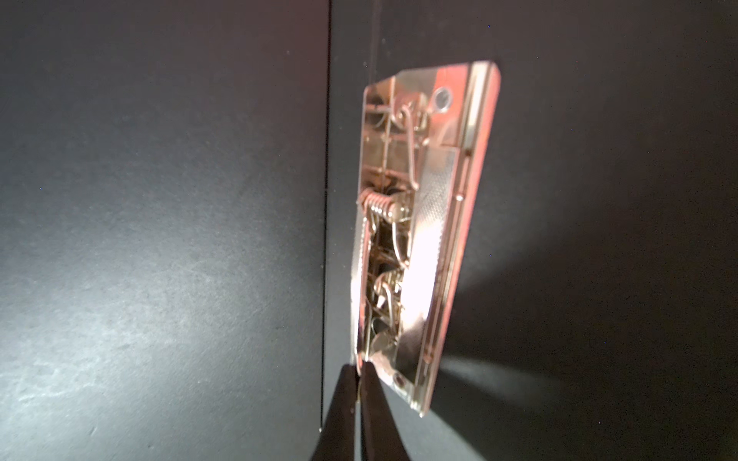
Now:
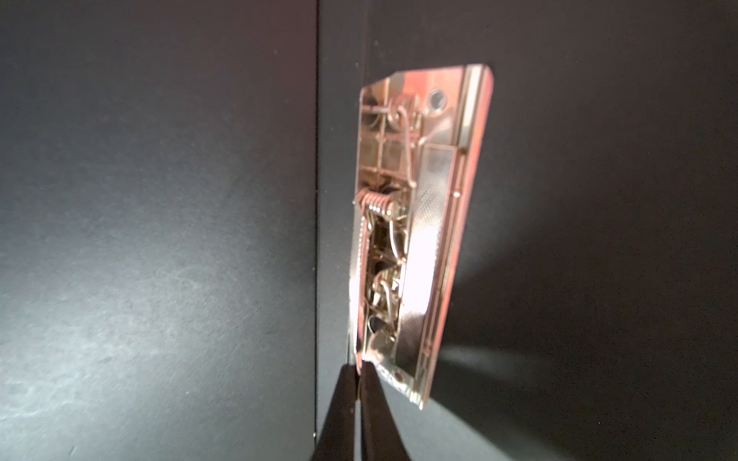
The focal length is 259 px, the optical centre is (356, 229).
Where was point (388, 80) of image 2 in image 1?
[393, 78]
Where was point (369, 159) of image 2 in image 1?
[374, 159]
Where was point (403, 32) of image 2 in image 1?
[411, 25]
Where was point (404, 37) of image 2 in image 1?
[412, 29]
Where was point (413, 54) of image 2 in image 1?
[421, 46]
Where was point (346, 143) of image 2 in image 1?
[355, 141]
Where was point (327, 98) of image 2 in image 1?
[337, 95]
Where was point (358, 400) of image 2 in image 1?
on the gripper
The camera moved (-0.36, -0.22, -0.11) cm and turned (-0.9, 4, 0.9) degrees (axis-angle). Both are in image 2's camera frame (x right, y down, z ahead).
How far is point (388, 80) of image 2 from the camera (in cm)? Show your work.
In image 1: (393, 78)
Lens distortion: small, but non-square pixels can throw off triangulation
Depth by eye ≈ 7.4 cm
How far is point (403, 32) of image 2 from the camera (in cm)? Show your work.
In image 1: (411, 25)
Lens distortion: small, but non-square pixels can throw off triangulation
Depth by eye ≈ 6.6 cm
